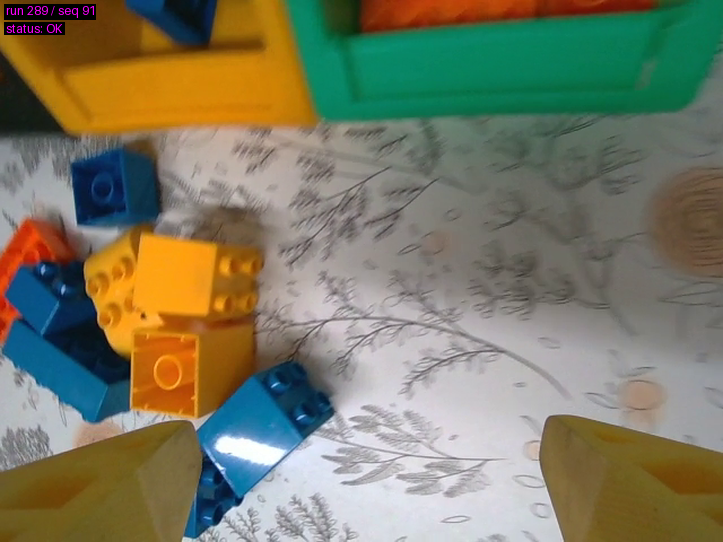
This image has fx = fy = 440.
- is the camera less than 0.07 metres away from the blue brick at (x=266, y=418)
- no
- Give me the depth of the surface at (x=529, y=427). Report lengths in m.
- roughly 0.169 metres
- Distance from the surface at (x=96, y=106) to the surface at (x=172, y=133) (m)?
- roughly 0.039 metres
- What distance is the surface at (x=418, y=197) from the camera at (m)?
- roughly 0.183 metres
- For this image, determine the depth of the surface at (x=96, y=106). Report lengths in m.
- roughly 0.183 metres
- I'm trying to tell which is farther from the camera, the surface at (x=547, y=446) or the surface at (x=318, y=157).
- the surface at (x=318, y=157)
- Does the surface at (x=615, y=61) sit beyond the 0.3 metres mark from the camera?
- no
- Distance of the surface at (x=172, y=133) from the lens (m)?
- roughly 0.219 metres
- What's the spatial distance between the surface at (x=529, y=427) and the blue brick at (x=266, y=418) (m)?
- roughly 0.101 metres
